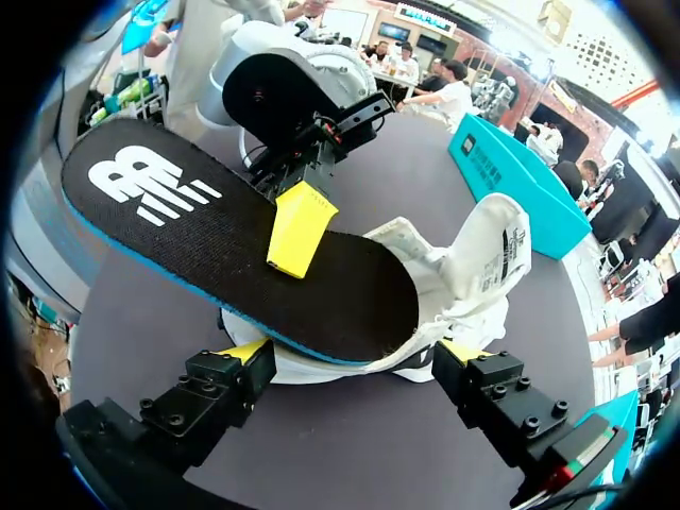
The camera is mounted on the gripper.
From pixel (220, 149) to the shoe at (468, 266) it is 46.3 cm.
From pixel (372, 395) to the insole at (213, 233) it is 19.2 cm.
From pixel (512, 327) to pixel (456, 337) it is 17.9 cm.
